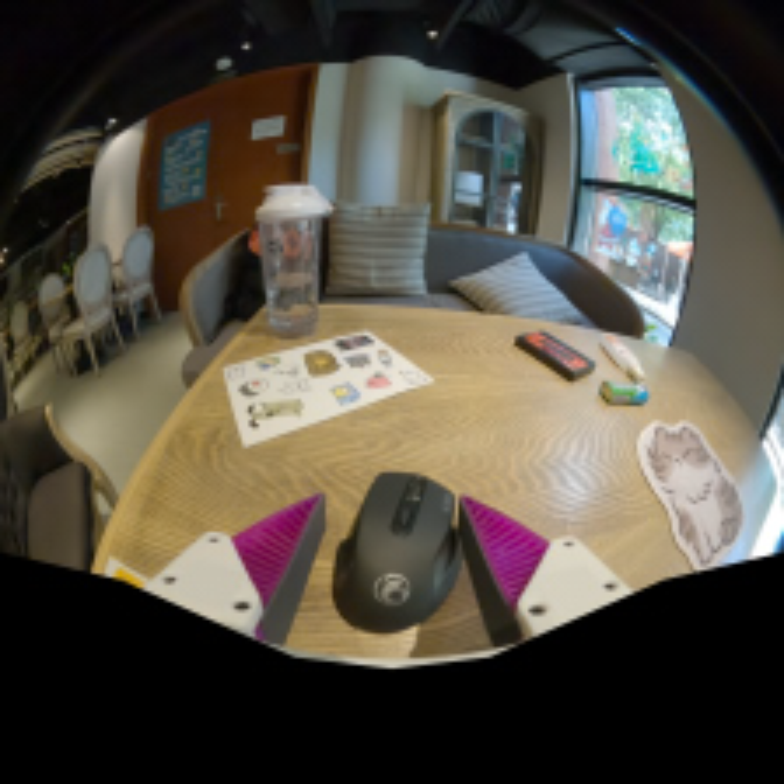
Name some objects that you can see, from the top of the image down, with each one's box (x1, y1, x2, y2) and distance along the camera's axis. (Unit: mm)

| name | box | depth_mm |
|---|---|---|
| wooden glass cabinet | [430, 91, 542, 234] | 1708 |
| clear plastic cup | [256, 186, 332, 336] | 326 |
| striped pillow | [326, 203, 430, 294] | 1187 |
| gray sofa | [178, 220, 644, 385] | 1283 |
| striped pillow | [448, 252, 592, 326] | 1183 |
| white sticker sheet | [224, 332, 434, 448] | 324 |
| black computer mouse | [332, 472, 462, 634] | 149 |

